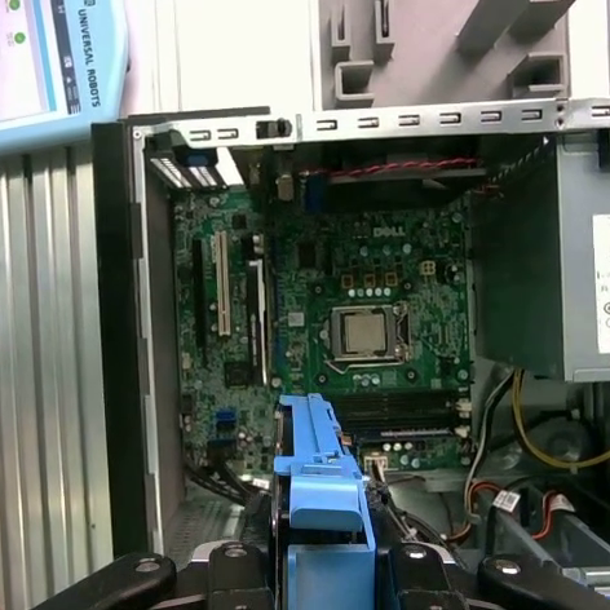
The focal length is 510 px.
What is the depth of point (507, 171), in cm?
35.1
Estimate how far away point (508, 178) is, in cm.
35.2
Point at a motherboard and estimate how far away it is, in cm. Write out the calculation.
Position in the image: (343, 306)
Endpoints: (179, 333), (468, 327)
Apparent size = sqrt((468 - 179)^2 + (333 - 327)^2) = 289 px
Physical size: about 24.3 cm
Distance = focal length * physical size / apparent size = 510 * 24.3 / 289 = 42.9 cm
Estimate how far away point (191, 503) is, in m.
0.429
